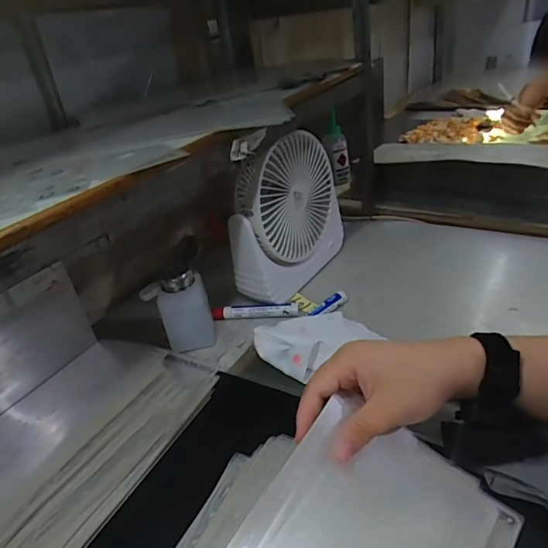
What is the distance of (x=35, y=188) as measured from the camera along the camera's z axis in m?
0.33

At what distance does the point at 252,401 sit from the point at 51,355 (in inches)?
9.10

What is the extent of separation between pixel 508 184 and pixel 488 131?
0.69 metres

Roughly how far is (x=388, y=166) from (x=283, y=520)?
67.0 centimetres

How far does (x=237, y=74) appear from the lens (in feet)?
2.52

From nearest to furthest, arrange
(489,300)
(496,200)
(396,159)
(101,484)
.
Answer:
(101,484) → (489,300) → (496,200) → (396,159)

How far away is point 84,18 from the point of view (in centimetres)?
56.6

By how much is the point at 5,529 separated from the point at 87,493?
0.194ft

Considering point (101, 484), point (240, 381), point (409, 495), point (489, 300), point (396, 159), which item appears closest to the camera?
point (409, 495)

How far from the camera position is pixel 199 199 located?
2.523 feet

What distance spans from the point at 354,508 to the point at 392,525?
0.03 m

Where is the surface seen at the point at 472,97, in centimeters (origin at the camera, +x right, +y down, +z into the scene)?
(71.9, -64.0, 160.7)

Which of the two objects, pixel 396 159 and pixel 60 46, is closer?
pixel 60 46

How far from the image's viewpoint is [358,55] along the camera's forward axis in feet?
1.98

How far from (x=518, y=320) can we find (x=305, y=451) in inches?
12.88

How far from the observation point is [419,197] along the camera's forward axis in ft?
2.64

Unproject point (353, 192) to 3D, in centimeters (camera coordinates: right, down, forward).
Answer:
(15.5, -16.0, 86.9)

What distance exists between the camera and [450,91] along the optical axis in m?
1.76

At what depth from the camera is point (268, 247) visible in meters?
0.55

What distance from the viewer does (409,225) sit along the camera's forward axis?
75.3 cm

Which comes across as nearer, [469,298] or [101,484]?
[101,484]

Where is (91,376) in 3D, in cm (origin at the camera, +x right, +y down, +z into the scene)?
(-19.7, 11.1, 48.0)

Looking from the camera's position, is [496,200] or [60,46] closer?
[60,46]
